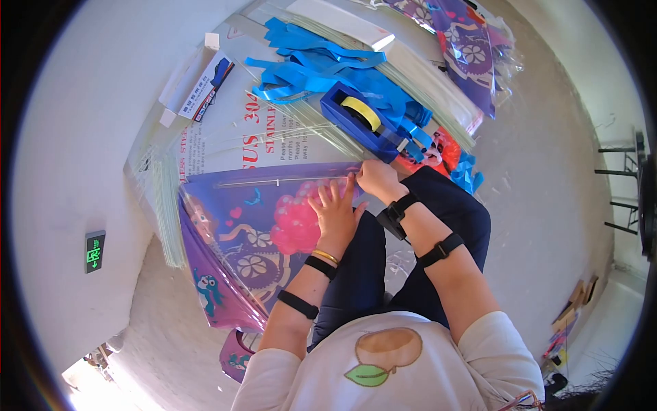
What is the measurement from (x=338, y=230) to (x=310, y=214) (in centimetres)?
10.6

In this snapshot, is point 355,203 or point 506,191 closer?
point 355,203

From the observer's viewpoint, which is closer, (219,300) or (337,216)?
(337,216)

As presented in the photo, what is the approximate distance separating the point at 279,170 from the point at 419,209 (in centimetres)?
33.6

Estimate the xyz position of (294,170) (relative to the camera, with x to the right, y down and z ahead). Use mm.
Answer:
(-98, -90, 494)

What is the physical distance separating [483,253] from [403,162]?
0.540 metres

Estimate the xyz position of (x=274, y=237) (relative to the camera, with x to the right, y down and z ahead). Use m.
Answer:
(-0.158, 0.076, 0.525)

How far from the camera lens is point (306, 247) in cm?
52.8

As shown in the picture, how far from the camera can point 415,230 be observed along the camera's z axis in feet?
1.097

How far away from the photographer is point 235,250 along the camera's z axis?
1.748 feet

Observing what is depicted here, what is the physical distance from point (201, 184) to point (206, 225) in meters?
0.117

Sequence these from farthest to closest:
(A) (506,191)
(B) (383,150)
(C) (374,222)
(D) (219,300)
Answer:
(A) (506,191) → (D) (219,300) → (C) (374,222) → (B) (383,150)

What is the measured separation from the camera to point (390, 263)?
989 mm

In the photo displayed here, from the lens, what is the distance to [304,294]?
0.354m

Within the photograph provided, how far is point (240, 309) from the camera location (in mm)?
547

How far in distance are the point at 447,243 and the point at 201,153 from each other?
2.118 feet

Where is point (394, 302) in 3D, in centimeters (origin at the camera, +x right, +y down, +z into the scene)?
(16.1, 25.8, 51.7)

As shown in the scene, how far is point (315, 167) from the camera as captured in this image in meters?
0.492

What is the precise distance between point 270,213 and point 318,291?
24.1cm

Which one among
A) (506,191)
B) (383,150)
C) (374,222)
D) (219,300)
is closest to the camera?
(383,150)

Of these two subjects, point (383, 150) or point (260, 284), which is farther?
point (260, 284)

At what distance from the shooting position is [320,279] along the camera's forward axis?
38.2 cm

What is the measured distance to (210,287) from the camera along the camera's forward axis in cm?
53.9
